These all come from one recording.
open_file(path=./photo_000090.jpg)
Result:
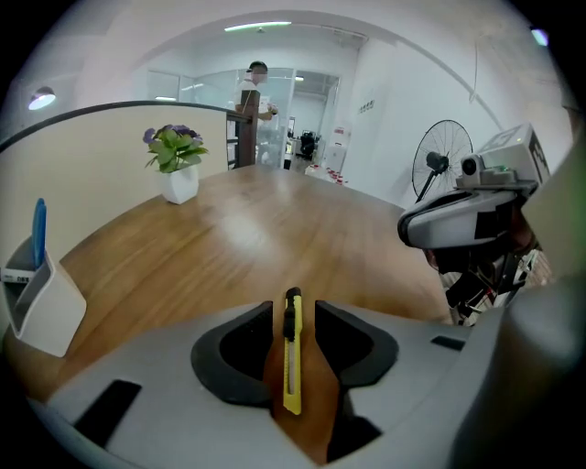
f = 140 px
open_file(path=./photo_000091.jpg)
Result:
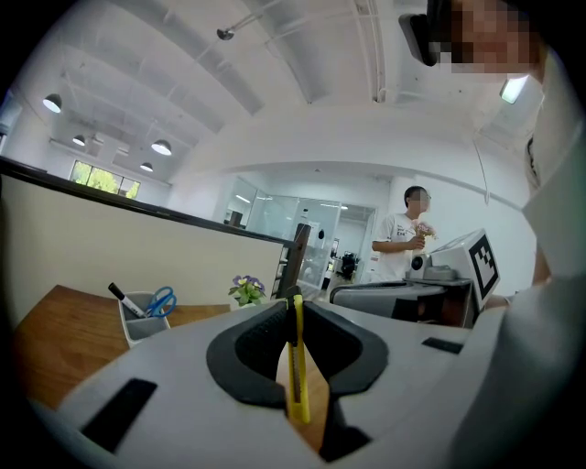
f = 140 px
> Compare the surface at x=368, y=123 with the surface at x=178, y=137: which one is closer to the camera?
surface at x=368, y=123
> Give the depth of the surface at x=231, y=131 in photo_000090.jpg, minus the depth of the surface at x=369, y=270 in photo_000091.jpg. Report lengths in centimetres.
-130.2
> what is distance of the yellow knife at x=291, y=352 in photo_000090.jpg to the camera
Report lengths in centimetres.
8.3
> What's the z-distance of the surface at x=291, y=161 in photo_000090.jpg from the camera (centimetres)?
360.0
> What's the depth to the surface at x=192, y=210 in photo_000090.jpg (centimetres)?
21.8
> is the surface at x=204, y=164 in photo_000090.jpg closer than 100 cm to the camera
Yep.
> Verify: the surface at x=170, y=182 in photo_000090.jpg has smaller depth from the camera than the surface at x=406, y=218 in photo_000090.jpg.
Nope.
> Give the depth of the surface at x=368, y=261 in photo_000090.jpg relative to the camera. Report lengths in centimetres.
18.1
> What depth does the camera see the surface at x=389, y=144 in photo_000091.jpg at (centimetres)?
132.2
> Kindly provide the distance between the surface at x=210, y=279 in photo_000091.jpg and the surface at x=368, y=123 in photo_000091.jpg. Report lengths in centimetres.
243.1
